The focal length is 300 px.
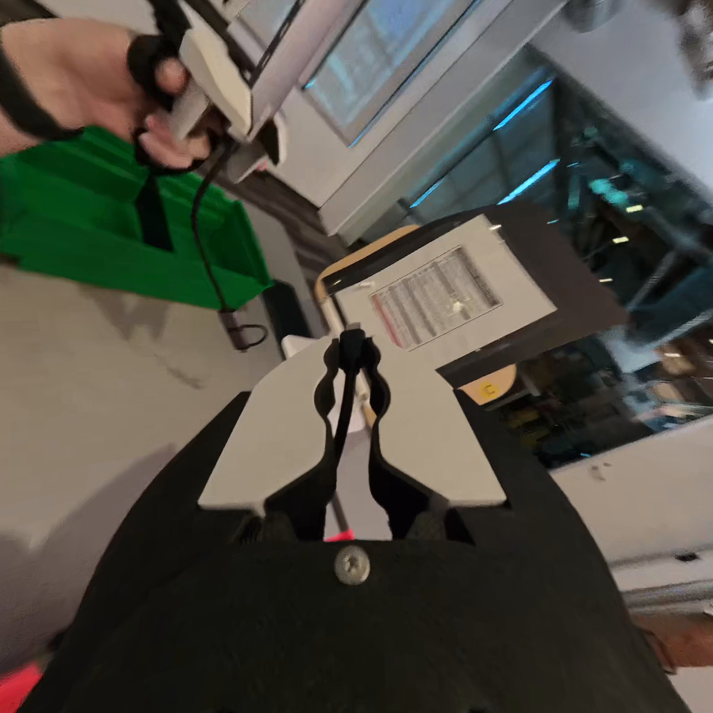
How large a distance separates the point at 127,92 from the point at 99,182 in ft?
1.074

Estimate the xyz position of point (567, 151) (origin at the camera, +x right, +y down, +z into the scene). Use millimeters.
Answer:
(2801, -2722, 3976)

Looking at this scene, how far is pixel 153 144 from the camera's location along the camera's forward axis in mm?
227

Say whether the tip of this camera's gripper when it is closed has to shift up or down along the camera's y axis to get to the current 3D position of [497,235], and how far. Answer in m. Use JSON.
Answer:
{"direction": "up", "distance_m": 0.188}

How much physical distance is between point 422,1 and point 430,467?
3715 millimetres

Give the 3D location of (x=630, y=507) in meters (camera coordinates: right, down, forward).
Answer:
(2.720, 1.498, 2.975)

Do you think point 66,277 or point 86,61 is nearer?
point 86,61

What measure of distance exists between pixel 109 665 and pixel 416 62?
3878 mm

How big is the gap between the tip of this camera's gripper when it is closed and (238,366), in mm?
399

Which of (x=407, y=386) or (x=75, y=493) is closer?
(x=407, y=386)

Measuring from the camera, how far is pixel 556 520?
0.198 ft

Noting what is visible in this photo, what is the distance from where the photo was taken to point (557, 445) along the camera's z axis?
3830 mm

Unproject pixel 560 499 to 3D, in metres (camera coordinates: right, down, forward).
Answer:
(0.044, 0.031, 0.064)

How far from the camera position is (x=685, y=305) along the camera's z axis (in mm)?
3869

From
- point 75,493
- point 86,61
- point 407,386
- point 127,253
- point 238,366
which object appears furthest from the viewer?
point 238,366

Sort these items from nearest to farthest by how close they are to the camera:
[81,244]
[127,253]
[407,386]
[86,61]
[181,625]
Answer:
[181,625] < [407,386] < [86,61] < [81,244] < [127,253]

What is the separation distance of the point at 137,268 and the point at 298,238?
260.4 centimetres

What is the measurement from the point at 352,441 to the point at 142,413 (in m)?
0.373

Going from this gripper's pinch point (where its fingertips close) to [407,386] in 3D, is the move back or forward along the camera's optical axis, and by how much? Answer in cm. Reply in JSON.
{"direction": "back", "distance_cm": 4.8}

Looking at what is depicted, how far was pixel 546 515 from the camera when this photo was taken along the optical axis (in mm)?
61

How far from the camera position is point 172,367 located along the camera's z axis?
406 millimetres

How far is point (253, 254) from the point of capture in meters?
0.533

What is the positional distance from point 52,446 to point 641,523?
4.332 metres

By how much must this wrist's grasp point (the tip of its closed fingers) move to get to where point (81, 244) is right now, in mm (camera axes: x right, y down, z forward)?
(-294, -114, 176)

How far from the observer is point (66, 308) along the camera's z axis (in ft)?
1.138

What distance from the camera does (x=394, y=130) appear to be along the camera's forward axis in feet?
10.120

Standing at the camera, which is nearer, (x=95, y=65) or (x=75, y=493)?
(x=95, y=65)
